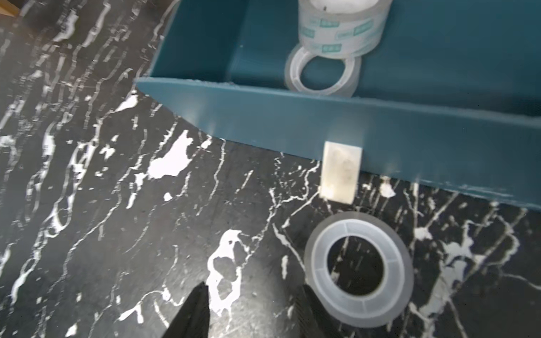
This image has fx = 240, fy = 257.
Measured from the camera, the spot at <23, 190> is 21.0 centimeters away.
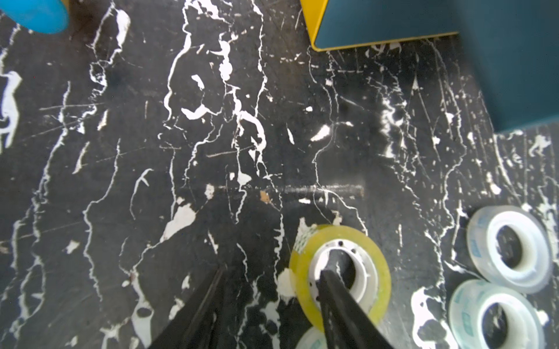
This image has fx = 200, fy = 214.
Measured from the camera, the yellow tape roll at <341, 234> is 10.6 centimeters away.
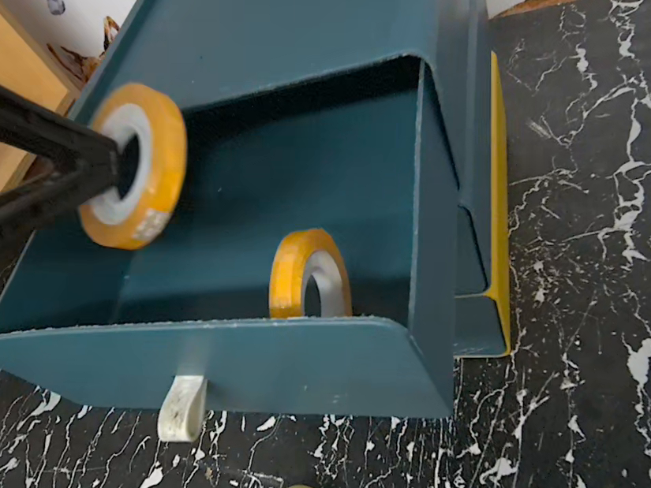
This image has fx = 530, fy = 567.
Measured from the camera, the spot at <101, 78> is 28.0 centimeters away.
